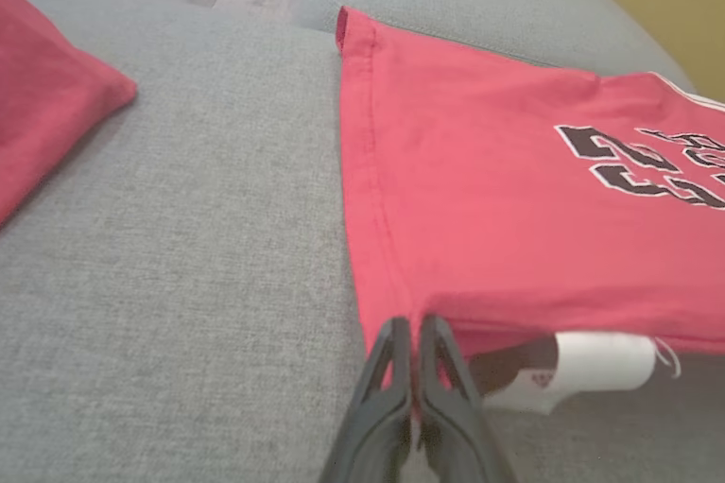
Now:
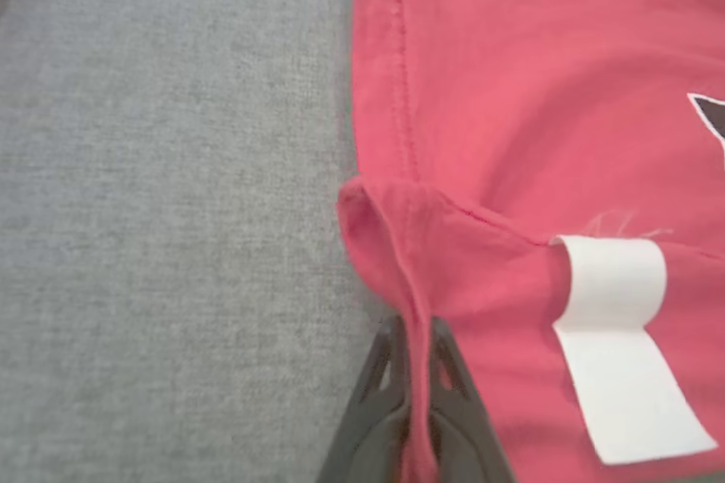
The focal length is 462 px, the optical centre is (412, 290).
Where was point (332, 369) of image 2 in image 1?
[320, 373]
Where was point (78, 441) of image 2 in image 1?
[131, 403]
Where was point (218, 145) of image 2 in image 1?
[255, 222]
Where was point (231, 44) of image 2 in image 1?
[270, 161]
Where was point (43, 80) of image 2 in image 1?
[140, 175]
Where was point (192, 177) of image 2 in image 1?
[234, 241]
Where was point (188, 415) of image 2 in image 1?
[212, 393]
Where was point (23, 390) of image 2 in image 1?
[97, 366]
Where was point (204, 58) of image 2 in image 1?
[251, 168]
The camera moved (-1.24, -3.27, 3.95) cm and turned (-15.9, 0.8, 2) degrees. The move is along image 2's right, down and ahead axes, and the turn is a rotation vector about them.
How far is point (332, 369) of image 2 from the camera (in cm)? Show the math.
In image 1: (320, 373)
Lens distortion: small
With the camera's turn undone = (320, 373) rotated by (15.9, -0.8, -2) degrees = (315, 247)
Parallax in y = 247 - 369 = -122 px
Pixels from centre = 247 - 290 = -43 px
Depth = (focal length * move down - pixels from centre * move ahead) / parallax = (462 * (-3.27) - (-43) * 3.95) / (-122) = (-1510.74 - (-169.85)) / (-122) = -1340.89 / (-122) = 11.0 cm
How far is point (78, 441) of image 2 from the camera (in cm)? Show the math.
In image 1: (131, 403)
Lens distortion: too large to triangulate
Estimated depth ≈ 9.3 cm
